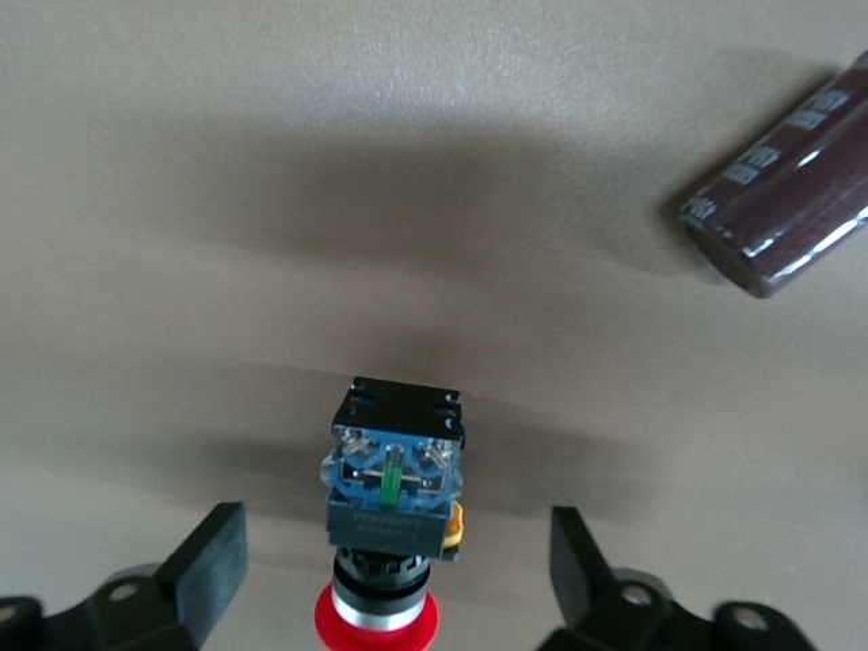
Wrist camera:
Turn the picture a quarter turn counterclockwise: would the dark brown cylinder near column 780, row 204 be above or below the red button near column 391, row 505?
Above.
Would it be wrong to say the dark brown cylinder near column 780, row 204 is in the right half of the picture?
No.
